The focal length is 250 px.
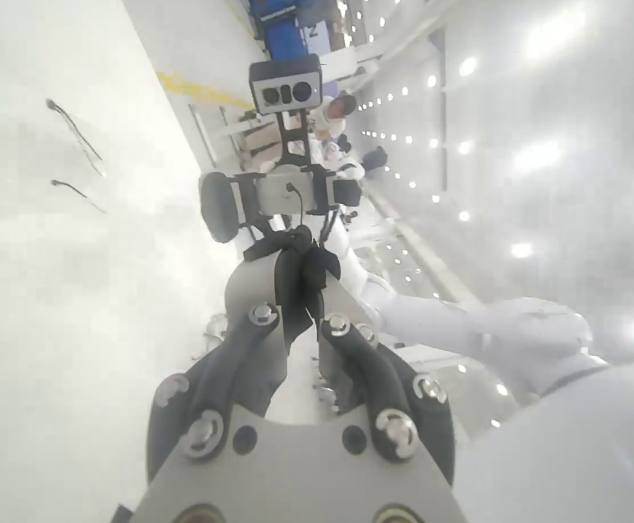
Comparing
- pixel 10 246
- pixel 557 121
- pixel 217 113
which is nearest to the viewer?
pixel 10 246

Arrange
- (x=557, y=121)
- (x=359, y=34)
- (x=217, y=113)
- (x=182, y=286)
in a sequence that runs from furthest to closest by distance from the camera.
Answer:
1. (x=359, y=34)
2. (x=557, y=121)
3. (x=217, y=113)
4. (x=182, y=286)

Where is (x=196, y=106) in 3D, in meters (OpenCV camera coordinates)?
(-0.994, -1.275, 2.021)

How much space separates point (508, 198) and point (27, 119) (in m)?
5.521

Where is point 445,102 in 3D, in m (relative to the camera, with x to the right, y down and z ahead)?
(2.596, -3.265, 5.287)

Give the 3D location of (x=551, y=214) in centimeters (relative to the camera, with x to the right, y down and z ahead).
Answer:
(339.0, -69.7, 387.2)

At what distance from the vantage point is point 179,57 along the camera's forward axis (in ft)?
6.331

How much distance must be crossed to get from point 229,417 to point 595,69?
16.380 feet

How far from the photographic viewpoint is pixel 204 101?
217.6cm

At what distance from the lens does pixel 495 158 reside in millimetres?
4500

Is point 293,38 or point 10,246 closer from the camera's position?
point 10,246

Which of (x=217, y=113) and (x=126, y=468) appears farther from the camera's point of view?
(x=217, y=113)

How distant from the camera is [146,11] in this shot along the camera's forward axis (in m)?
1.642

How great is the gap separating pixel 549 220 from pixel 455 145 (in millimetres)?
2320

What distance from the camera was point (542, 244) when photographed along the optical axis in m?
4.080

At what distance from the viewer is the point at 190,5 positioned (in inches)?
91.94

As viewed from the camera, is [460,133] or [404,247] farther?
[404,247]

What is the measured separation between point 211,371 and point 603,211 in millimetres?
4852

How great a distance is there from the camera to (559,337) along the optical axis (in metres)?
0.363

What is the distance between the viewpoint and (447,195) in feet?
18.950

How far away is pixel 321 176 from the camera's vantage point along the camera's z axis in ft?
0.775

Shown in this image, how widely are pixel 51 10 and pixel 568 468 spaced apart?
2.482 feet

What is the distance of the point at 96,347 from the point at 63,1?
1.490 feet
